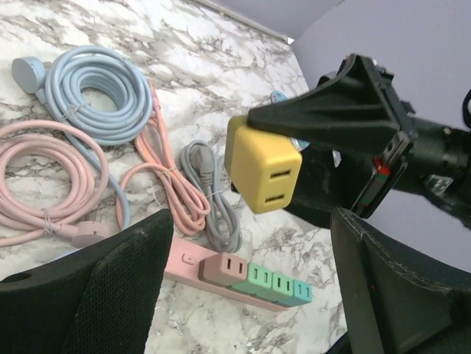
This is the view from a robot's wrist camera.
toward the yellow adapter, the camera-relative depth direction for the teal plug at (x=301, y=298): closer
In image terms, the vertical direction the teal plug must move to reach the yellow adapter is up.
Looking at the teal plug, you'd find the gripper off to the left in this shot.
